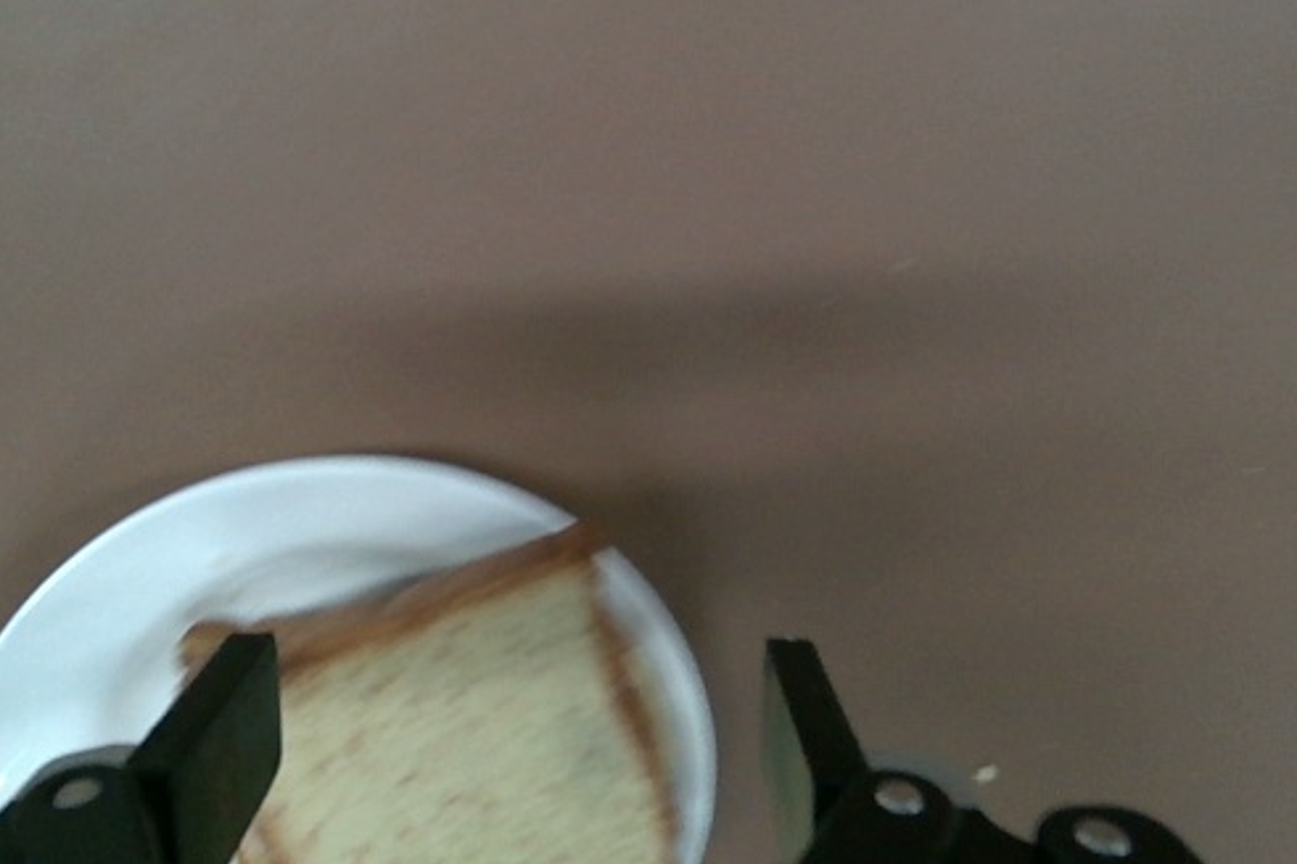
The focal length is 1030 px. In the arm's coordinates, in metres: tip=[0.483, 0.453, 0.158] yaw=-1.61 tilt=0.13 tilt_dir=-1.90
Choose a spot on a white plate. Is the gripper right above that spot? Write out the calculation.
White plate: at (88, 595)
Going straight down, the gripper lands at: (491, 417)
Offset right in the image ≈ -0.116 m
Offset up in the image ≈ -0.041 m
Image right, in the arm's axes = (cos(yaw), sin(yaw)) = (cos(-1.61), sin(-1.61)) = (-0.039, -0.999)
Image up, in the arm's axes = (-sin(yaw), cos(yaw)) = (0.999, -0.039)
Move = offset right × image right + offset up × image up = -0.116 × (-0.039, -0.999) + (-0.041) × (0.999, -0.039) = (-0.036, 0.117) m
Goal = tip + move = (0.483, 0.453) + (-0.036, 0.117) = (0.447, 0.570) m
Distance to move = √((-0.036)² + 0.117²) = 0.122 m
Lined up (within 0.02 m)? 0.122 ≥ 0.02, so no
